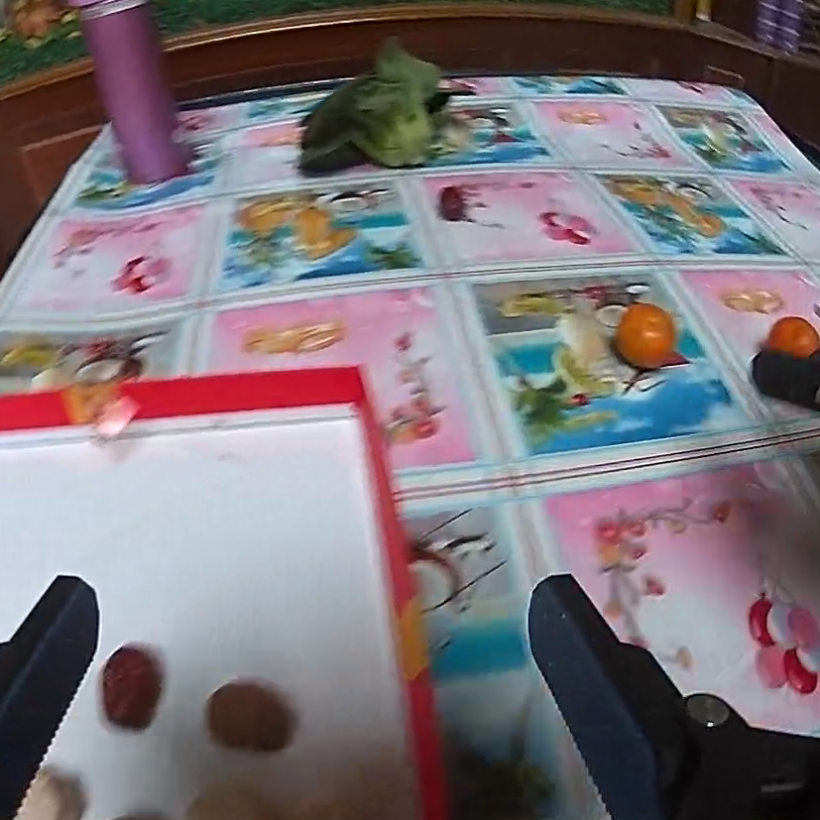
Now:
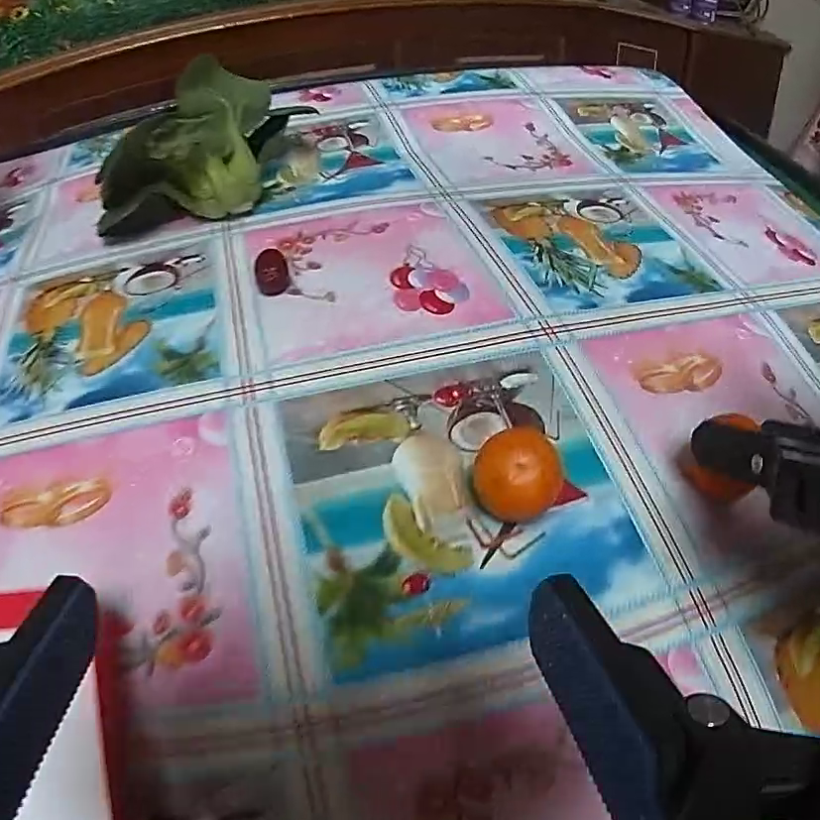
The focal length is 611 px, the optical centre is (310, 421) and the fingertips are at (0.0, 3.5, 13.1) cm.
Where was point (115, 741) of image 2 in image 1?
[380, 473]
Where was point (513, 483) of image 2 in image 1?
[646, 334]
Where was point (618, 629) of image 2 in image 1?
[719, 443]
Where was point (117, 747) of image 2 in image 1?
[379, 481]
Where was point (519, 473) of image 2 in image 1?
[650, 329]
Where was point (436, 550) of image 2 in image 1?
[592, 381]
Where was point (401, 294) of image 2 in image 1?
[550, 229]
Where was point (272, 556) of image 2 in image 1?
[477, 376]
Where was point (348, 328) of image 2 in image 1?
[515, 246]
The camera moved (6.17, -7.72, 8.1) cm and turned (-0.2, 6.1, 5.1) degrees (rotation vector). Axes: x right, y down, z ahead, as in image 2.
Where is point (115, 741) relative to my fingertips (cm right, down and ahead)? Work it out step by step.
Match in image 1: (380, 473)
Lens distortion: too large to triangulate
Depth ≈ 15.7 cm
Right of the camera ≈ -5.8 cm
Down from the camera ≈ 9.5 cm
Offset = (right, down, depth) - fingertips = (-5.8, 9.5, 15.7) - (0.0, 3.5, 13.1) = (-5.8, 6.0, 2.6) cm
Would closing now pinch that exact spot? no
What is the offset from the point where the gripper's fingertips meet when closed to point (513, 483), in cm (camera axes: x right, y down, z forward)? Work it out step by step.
Match in image 1: (646, 334)
Lens distortion: too large to triangulate
Depth ≈ 19.9 cm
Right of the camera ≈ 6.9 cm
Down from the camera ≈ 2.1 cm
Offset = (right, down, depth) - fingertips = (6.9, 2.1, 19.9) - (0.0, 3.5, 13.1) = (6.9, -1.4, 6.8) cm
Would closing now pinch that exact spot? no
